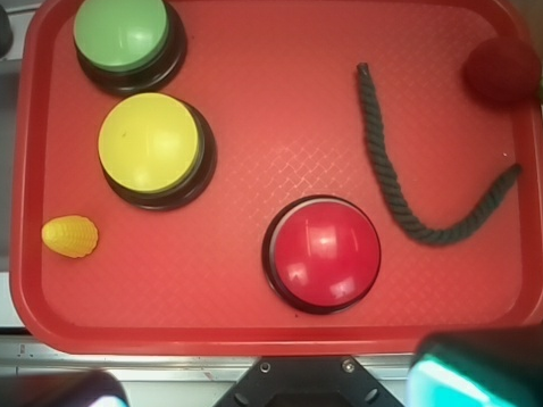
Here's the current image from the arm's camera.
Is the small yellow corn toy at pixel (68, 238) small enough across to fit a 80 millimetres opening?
Yes.

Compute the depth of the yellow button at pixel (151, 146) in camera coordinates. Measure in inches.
About 9.9 inches.

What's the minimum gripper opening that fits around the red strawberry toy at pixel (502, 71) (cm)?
About 5.7 centimetres.

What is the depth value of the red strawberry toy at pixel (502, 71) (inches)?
About 10.5 inches.

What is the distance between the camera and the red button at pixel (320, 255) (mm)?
About 249 millimetres.

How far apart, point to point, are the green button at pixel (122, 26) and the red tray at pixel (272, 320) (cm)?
About 23.8 centimetres.

